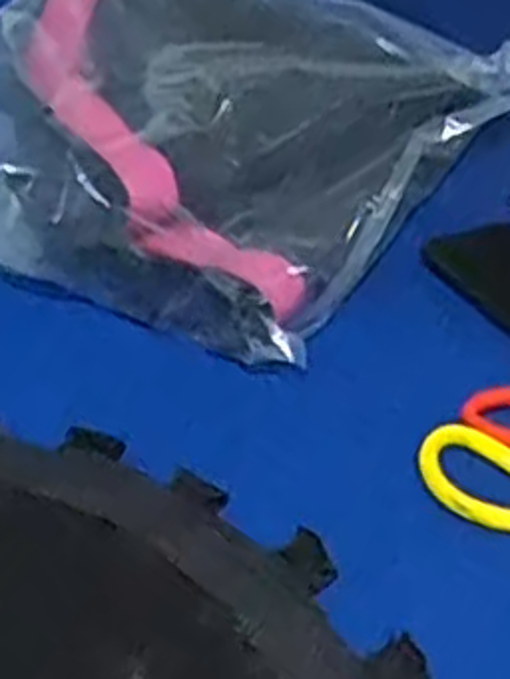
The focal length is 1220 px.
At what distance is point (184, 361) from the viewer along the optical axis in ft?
2.486

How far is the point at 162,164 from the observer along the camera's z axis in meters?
0.781

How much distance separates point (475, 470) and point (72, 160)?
1.063ft

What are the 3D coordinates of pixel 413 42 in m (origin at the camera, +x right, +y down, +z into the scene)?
(0.123, -0.231, 0.949)

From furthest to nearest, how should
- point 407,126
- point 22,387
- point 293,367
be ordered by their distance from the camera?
point 407,126 → point 22,387 → point 293,367

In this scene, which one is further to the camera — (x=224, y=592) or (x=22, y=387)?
(x=22, y=387)

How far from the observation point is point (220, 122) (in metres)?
0.823

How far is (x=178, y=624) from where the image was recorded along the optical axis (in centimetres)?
56.9

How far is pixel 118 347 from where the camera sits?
781 millimetres

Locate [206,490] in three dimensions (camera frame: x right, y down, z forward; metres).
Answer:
(-0.026, 0.080, 0.646)

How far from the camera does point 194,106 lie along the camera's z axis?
0.836m

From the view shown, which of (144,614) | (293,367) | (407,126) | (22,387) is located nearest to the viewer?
(144,614)

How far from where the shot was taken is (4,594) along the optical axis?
60.5 centimetres

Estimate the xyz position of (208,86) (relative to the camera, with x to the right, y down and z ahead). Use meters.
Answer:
(-0.032, -0.176, 0.849)

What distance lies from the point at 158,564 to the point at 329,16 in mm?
532

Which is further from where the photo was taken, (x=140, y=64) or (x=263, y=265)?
(x=140, y=64)

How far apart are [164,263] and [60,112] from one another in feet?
0.475

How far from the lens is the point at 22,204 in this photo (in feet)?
2.591

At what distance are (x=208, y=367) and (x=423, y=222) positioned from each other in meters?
0.188

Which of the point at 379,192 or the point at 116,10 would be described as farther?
the point at 116,10

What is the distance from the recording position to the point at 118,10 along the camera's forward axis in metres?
0.946

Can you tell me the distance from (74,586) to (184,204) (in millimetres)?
279

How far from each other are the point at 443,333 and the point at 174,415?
176 millimetres
